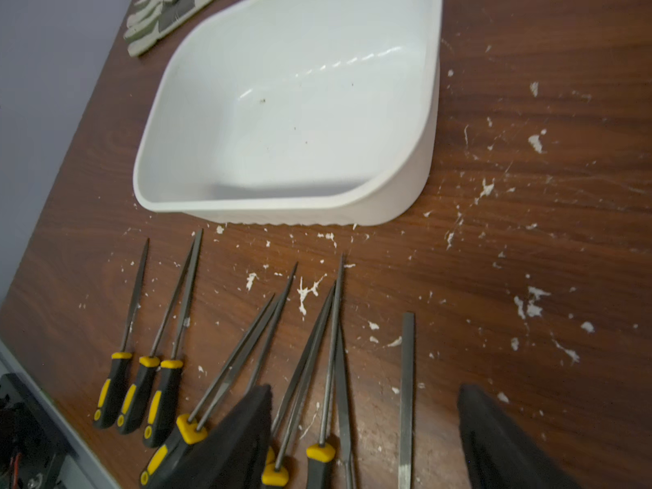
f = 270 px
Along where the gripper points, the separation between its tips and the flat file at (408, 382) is 0.05 m.
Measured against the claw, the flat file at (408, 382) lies right.
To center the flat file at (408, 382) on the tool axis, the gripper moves 0.03 m right and 0.05 m down.
